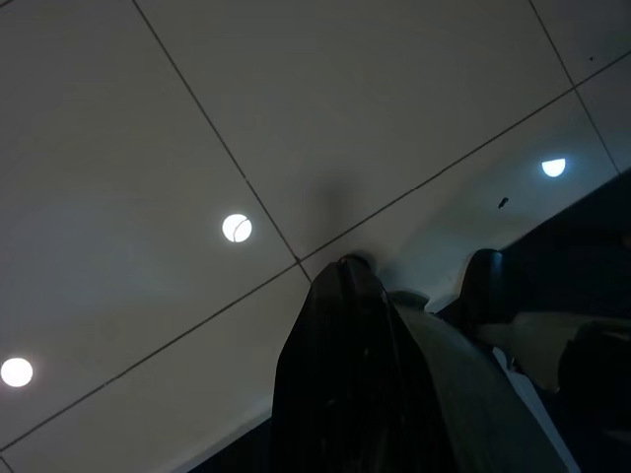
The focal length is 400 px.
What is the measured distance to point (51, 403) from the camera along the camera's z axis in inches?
25.53

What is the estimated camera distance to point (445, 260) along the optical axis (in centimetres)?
70.9

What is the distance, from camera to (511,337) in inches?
24.15

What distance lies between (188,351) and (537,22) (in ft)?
2.774

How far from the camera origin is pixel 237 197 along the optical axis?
0.666 metres

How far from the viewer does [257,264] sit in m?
0.676

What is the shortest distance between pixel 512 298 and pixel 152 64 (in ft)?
2.392

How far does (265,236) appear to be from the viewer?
675 millimetres

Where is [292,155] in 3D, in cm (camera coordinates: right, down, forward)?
(-4.4, -13.4, 67.1)

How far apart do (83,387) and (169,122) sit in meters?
0.455

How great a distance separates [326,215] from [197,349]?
312 millimetres

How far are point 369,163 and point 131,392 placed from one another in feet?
1.811

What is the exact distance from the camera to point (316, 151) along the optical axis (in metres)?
0.675

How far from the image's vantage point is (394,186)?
69.2 cm

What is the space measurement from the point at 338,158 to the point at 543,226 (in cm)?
39.5

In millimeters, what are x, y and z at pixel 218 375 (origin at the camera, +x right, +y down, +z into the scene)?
(-170, 237, 677)

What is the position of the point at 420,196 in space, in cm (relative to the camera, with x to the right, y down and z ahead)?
(17.6, -6.8, 69.8)

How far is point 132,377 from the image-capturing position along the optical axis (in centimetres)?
66.1
